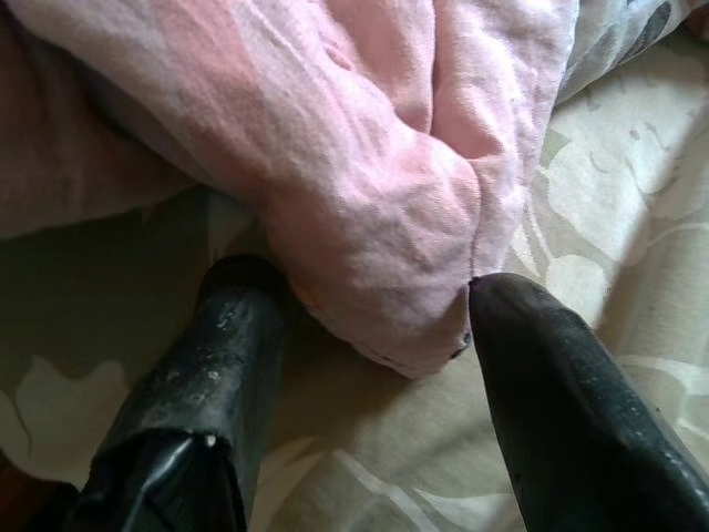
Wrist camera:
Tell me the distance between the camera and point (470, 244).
8.9cm.

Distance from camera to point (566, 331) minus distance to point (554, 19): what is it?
-4.3cm.

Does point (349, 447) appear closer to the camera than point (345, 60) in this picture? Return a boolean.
False

